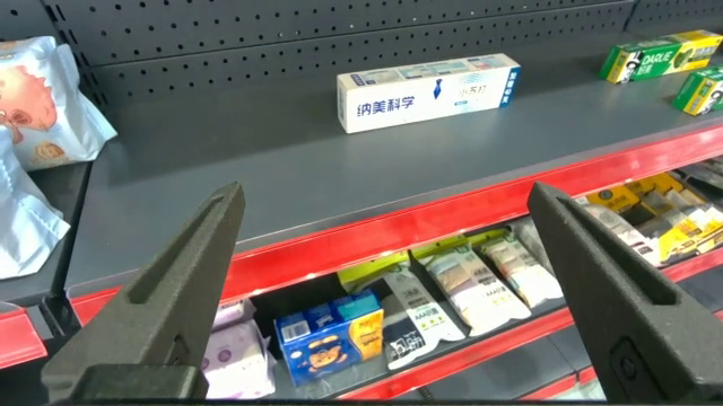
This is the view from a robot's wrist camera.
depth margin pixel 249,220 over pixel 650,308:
248 millimetres
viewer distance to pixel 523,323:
721 millimetres
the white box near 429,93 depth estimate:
430 millimetres
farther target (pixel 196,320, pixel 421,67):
pixel 421,67
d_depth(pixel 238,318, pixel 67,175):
250 millimetres
